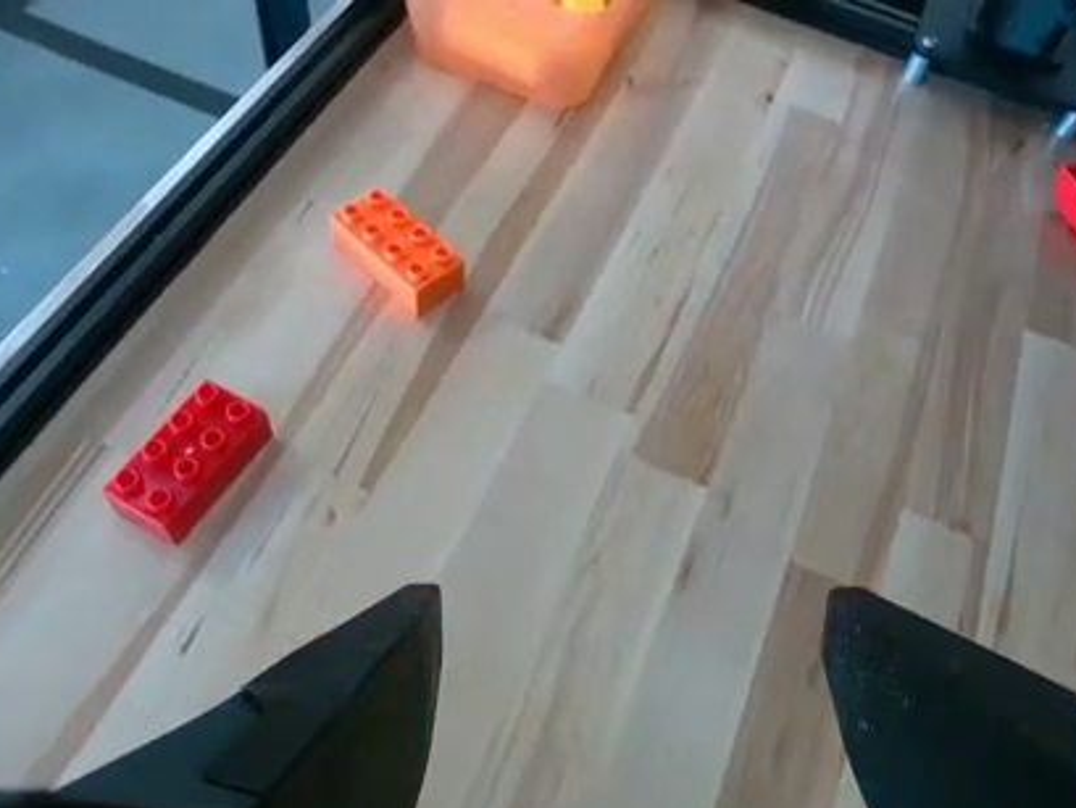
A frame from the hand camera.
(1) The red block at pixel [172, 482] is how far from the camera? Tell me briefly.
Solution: 337 mm.
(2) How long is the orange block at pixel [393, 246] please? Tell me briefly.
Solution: It's about 68 mm long.
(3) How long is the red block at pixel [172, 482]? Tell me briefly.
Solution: Around 63 mm long.
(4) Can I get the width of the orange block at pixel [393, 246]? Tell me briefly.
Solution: 35 mm wide.
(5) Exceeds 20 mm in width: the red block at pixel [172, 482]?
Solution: yes
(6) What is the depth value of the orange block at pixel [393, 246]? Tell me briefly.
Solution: Close to 404 mm.
